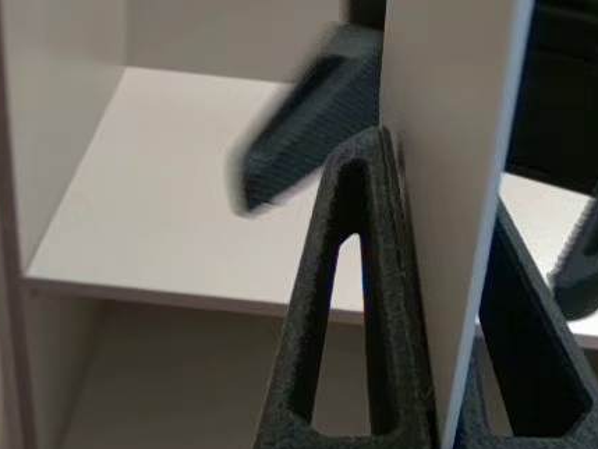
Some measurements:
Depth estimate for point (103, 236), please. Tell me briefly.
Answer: Estimated at 88.0 centimeters.
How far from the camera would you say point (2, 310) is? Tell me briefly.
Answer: Looks like 80.7 centimeters.
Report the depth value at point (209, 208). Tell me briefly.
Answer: Roughly 93.3 centimeters from the viewpoint.
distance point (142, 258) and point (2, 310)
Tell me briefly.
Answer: Roughly 13.5 centimeters in a straight line.
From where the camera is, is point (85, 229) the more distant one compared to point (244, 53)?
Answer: No.
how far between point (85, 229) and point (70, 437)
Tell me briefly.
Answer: I get 28.5 centimeters.
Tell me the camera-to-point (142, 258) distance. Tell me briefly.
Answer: It's about 86.4 centimeters away.
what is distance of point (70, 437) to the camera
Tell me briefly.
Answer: Somewhere near 103.4 centimeters.
